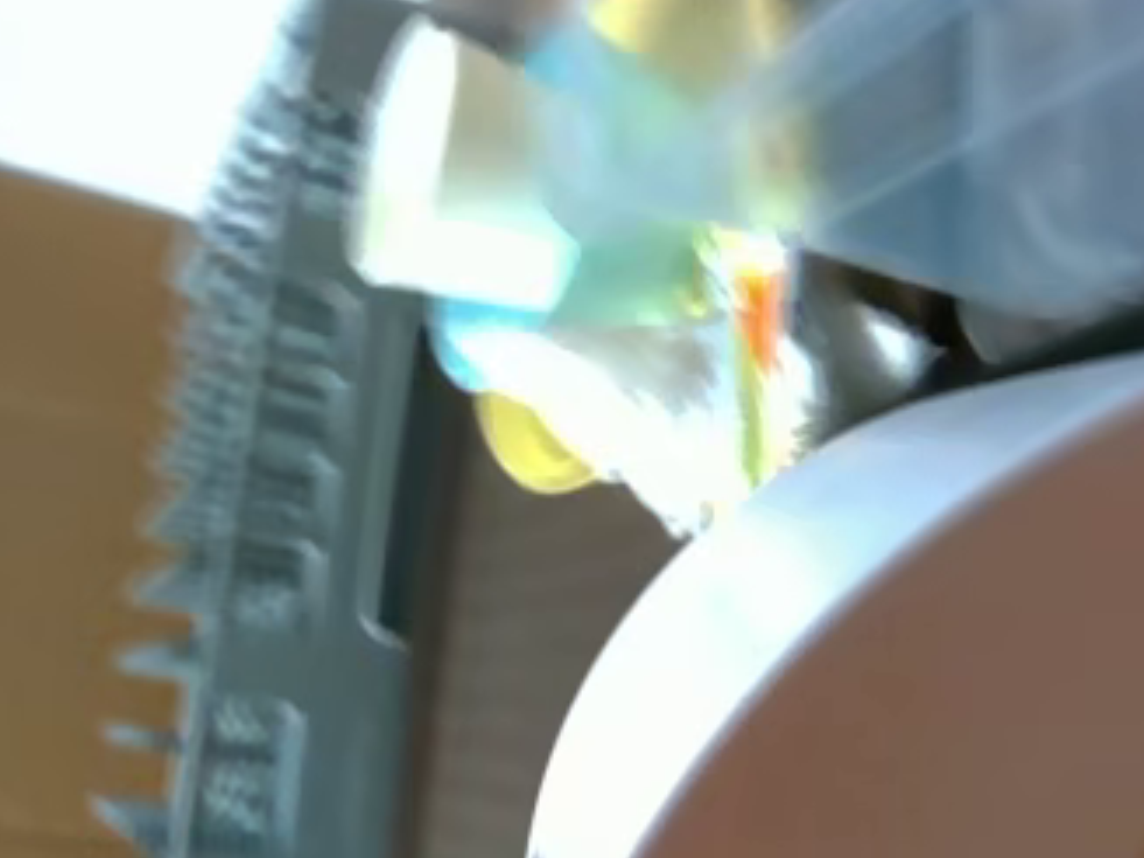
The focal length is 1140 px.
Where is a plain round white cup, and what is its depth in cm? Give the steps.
Position in the image: (460, 236)
Opposite edges: (454, 294), (493, 59)
Size in pixels = √((493 − 454)² + (294 − 59)²) = 238 px
Physical size ≈ 6.7 cm
Distance = focal length × physical size ÷ size in pixels = 1140 × 6.7 ÷ 238 = 32.1 cm
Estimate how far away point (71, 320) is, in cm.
108.2
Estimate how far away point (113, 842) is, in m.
1.047
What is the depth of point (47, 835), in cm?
102.4
